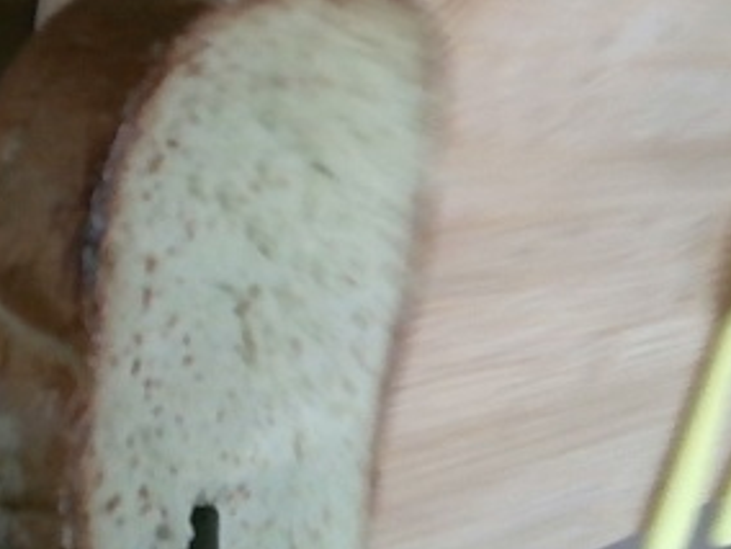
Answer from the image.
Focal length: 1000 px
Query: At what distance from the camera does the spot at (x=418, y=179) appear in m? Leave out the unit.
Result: 0.168
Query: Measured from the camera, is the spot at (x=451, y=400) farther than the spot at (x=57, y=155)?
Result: Yes
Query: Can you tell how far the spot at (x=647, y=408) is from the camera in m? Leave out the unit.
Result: 0.334
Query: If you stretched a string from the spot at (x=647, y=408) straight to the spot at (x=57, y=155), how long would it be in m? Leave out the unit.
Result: 0.264
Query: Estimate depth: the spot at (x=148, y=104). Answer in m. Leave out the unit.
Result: 0.106
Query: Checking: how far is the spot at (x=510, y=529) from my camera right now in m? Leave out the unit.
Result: 0.310
